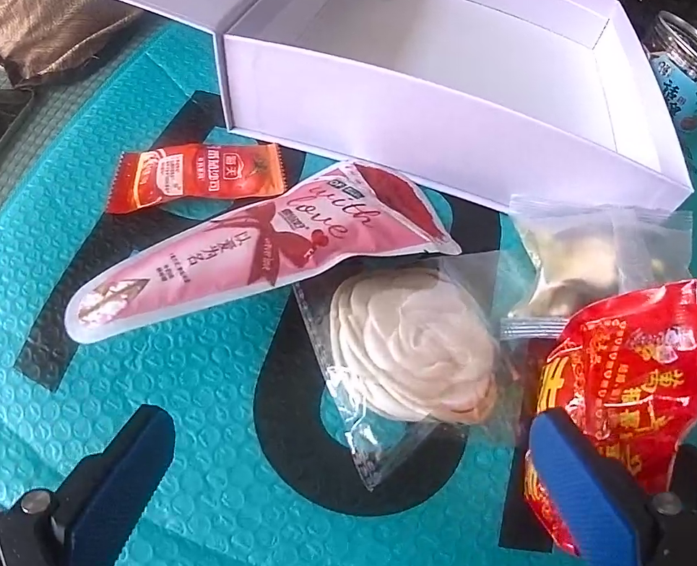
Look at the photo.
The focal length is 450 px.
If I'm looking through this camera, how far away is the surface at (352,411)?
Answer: It's roughly 14.5 centimeters from the lens.
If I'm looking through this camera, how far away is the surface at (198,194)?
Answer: It's roughly 18.9 centimeters from the lens.
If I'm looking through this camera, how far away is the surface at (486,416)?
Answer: It's roughly 15.5 centimeters from the lens.
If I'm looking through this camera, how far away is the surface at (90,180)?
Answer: It's roughly 18.9 centimeters from the lens.
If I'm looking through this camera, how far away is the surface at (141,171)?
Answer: It's roughly 19.3 centimeters from the lens.
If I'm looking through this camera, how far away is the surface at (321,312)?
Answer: It's roughly 15.5 centimeters from the lens.
